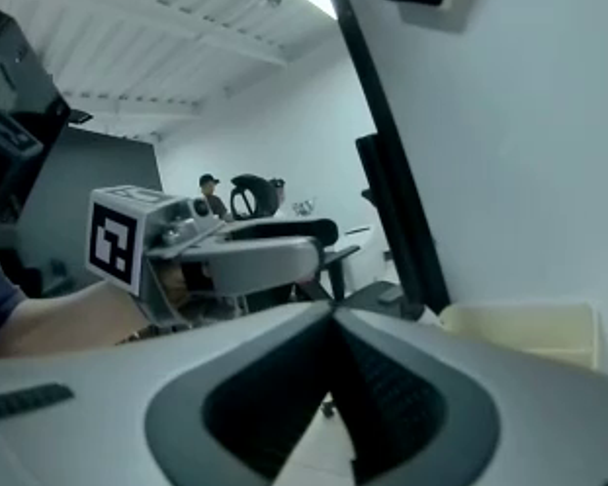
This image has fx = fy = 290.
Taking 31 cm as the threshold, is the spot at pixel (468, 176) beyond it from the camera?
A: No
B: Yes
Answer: A
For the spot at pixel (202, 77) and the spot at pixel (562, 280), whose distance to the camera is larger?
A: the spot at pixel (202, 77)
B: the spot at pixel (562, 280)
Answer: A
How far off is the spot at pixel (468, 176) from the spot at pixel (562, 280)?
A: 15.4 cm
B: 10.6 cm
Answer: B
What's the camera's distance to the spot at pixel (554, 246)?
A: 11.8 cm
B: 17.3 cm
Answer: B
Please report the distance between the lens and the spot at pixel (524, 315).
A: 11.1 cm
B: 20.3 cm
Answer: B
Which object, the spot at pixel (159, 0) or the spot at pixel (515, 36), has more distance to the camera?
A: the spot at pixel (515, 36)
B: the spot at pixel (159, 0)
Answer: B
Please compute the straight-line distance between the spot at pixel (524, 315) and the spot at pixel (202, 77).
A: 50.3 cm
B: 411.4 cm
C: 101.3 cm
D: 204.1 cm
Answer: B
